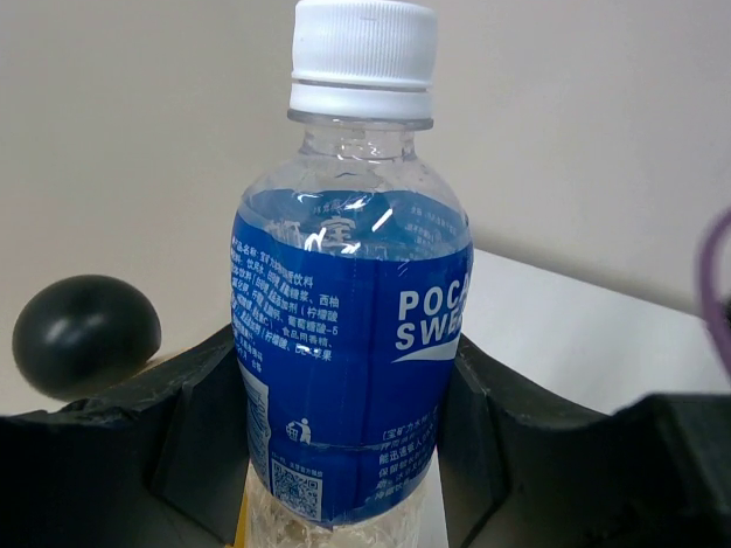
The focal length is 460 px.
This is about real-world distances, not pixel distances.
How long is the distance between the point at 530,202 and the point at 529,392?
0.593 meters

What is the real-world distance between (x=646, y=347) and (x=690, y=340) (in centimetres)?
5.1

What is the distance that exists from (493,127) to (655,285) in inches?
11.55

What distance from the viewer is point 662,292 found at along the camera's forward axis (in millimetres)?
591

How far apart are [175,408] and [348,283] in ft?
0.122

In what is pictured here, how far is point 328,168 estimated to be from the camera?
98 mm

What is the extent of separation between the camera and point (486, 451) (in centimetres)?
7.8

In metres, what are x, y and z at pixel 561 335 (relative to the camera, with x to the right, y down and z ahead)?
(0.256, 0.081, 0.597)

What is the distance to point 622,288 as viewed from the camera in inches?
24.62

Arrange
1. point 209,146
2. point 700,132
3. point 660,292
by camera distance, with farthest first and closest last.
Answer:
point 660,292, point 209,146, point 700,132

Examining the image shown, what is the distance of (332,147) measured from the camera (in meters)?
0.099

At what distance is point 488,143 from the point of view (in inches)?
24.03

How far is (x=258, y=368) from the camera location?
9.9 centimetres

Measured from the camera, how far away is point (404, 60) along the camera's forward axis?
0.300ft

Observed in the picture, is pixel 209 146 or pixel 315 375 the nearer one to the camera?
pixel 315 375

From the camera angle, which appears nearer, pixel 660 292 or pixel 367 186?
pixel 367 186

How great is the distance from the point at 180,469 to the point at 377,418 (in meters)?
0.039

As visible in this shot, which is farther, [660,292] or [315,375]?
[660,292]

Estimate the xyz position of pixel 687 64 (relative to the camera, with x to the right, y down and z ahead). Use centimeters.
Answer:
(29.3, -19.1, 41.4)

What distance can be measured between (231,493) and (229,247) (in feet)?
1.755

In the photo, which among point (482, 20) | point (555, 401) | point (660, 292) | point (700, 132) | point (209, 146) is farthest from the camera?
point (660, 292)

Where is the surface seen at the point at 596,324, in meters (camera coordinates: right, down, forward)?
(0.302, 0.066, 0.597)

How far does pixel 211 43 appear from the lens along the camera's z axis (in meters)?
0.512
